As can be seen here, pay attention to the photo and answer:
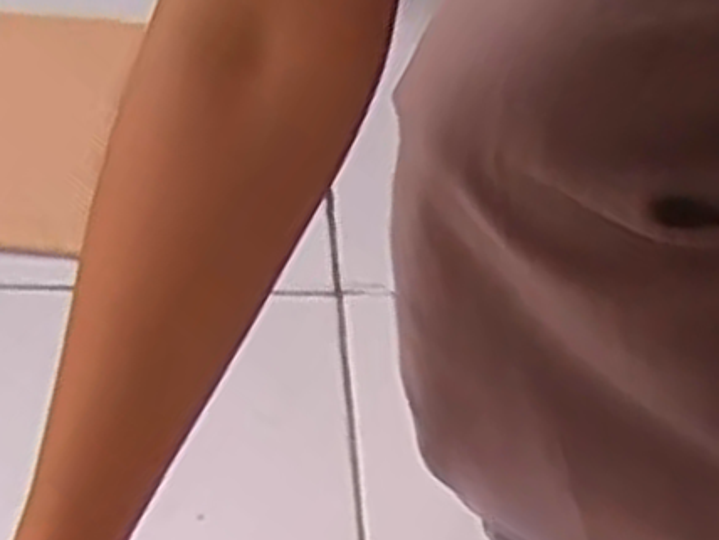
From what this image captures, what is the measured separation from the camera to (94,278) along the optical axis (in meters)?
0.378

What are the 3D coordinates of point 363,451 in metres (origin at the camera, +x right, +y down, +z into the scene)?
(0.001, 0.106, 0.719)

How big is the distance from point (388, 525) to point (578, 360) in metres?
0.217

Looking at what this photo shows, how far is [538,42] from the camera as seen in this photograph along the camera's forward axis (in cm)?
42.0

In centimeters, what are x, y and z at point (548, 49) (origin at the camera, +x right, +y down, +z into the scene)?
(5.8, -6.9, 41.9)

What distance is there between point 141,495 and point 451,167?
0.156 meters

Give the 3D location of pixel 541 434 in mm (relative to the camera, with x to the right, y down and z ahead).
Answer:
(78, 73, 559)

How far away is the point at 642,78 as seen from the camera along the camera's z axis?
423 mm

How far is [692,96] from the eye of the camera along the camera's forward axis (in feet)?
1.403

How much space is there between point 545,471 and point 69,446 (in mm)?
254

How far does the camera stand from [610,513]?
0.595m

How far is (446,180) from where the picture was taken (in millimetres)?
448

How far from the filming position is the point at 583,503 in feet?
1.935

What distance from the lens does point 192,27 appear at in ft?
1.114

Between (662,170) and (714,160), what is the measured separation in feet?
0.063

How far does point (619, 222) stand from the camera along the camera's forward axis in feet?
1.439

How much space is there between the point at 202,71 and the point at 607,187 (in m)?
0.152
